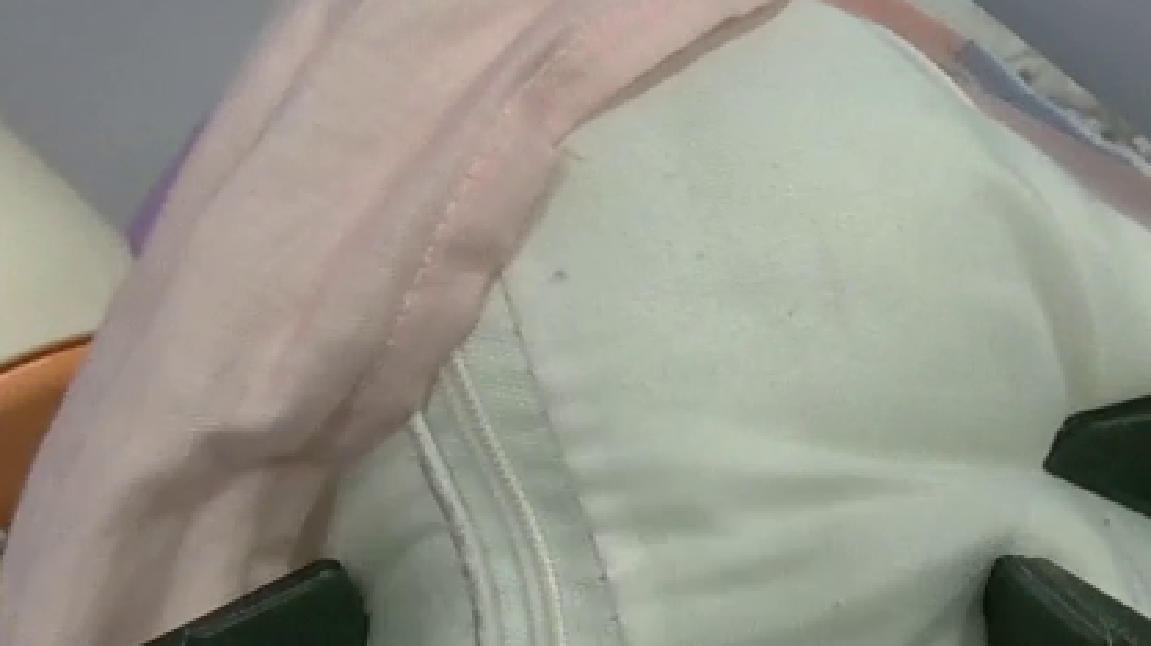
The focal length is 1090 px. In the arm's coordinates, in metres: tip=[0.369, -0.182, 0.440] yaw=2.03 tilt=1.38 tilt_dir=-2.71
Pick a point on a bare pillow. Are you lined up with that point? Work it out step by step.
Bare pillow: at (799, 462)
Going straight down, the gripper lands at: (672, 582)
Gap right in the image ≈ 0.014 m
Gap up in the image ≈ 0.012 m
Image right, in the arm's axes = (cos(yaw), sin(yaw)) = (cos(2.03), sin(2.03)) = (-0.443, 0.896)
Image up, in the arm's axes = (-sin(yaw), cos(yaw)) = (-0.896, -0.443)
Move = gap right · image right + gap up · image up = 0.014 · (-0.443, 0.896) + 0.012 · (-0.896, -0.443) = (-0.017, 0.007) m
Target = tip + move = (0.369, -0.182) + (-0.017, 0.007) = (0.352, -0.175) m
Length of the move = √((-0.017)² + 0.007²) = 0.018 m
Lined up (within 0.02 m)? 0.018 < 0.02, so yes
